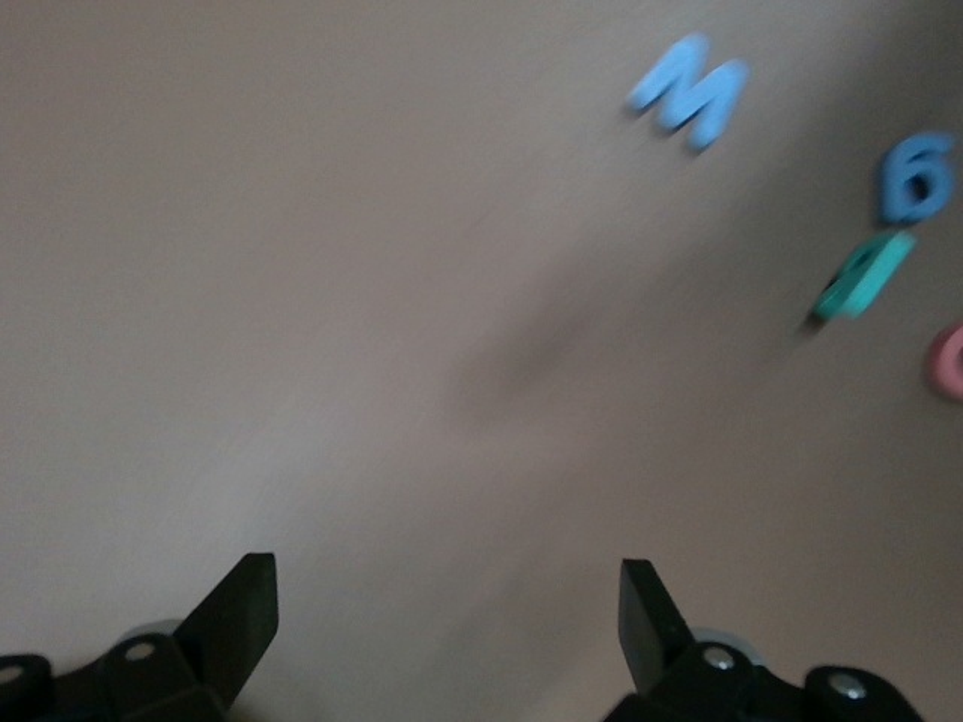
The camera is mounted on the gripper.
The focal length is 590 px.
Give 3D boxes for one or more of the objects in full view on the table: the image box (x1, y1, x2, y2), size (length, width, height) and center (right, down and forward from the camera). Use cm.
teal green letter: [813, 232, 915, 320], [3.9, 1.3, 2.3], [15.2, -3.5, 23.3] cm

